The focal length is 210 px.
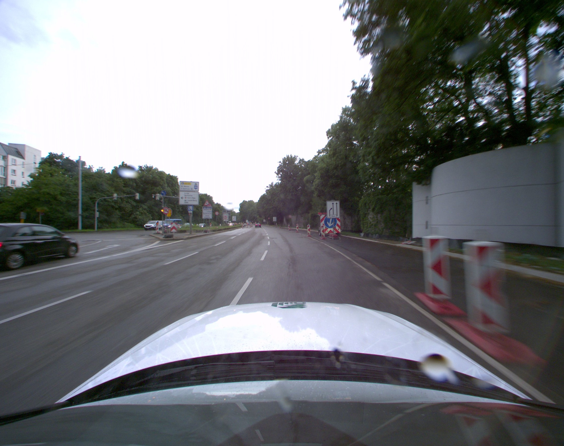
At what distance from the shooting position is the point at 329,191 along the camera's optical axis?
28.3 meters

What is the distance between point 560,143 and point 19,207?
57.7m

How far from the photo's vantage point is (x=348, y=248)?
11.8 meters

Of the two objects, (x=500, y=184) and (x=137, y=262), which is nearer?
(x=137, y=262)

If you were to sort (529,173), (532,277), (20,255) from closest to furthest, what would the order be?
(532,277) → (20,255) → (529,173)

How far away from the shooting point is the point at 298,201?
56.5 meters

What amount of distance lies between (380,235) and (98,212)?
151 feet

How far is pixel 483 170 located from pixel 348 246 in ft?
22.8

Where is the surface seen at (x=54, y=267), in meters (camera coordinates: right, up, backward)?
(-7.66, -1.48, -6.98)

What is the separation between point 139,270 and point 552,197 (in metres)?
14.5

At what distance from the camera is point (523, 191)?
316 inches

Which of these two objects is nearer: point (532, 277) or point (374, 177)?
point (532, 277)

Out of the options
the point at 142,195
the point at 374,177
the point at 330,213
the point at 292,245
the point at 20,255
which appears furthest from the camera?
the point at 142,195

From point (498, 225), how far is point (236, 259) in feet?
34.9

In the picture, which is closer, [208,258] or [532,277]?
[532,277]

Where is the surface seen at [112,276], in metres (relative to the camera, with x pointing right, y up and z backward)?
(-4.85, -1.50, -5.91)

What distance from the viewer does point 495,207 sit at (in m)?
8.54

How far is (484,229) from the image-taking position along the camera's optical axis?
28.8 feet

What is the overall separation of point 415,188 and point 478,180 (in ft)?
16.8

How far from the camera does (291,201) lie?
2263 inches

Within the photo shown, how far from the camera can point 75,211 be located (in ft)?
113

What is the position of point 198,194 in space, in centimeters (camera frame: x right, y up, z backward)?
(-1001, 305, -2412)

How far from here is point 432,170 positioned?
11570 millimetres
